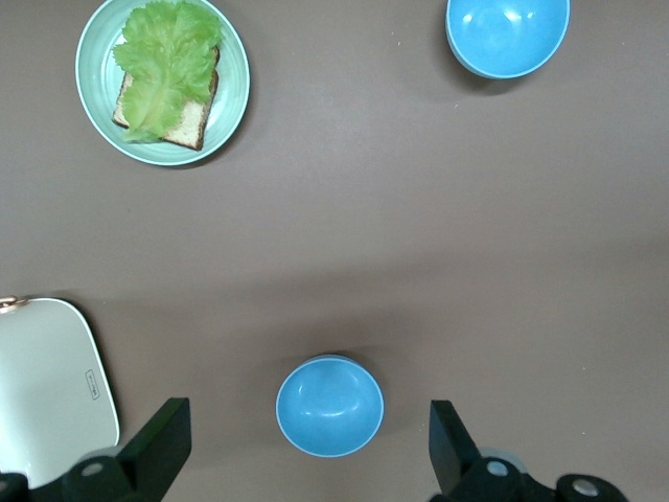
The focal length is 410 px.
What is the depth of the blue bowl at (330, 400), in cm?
50.9
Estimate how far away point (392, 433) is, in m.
0.566
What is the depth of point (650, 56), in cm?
48.3
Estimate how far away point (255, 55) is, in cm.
47.8
